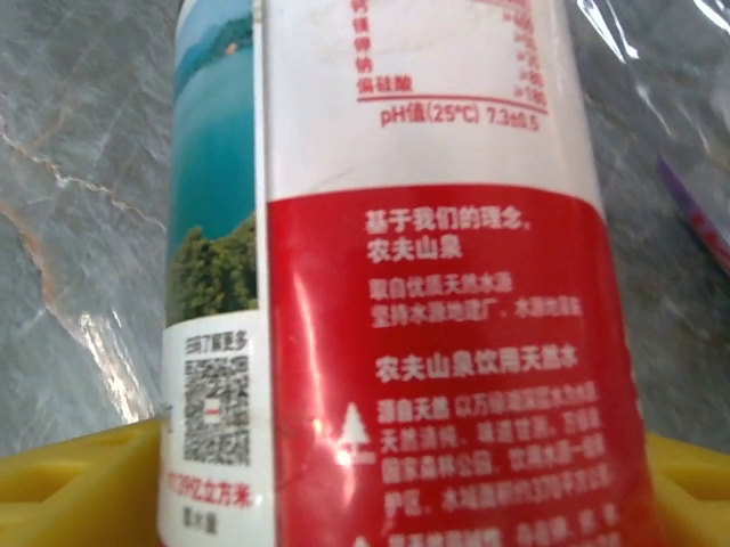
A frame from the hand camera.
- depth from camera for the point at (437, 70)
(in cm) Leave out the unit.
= 6.1
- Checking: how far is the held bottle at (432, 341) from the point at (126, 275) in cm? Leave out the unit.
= 8.1
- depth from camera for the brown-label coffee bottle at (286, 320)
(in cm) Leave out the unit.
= no brown-label coffee bottle visible
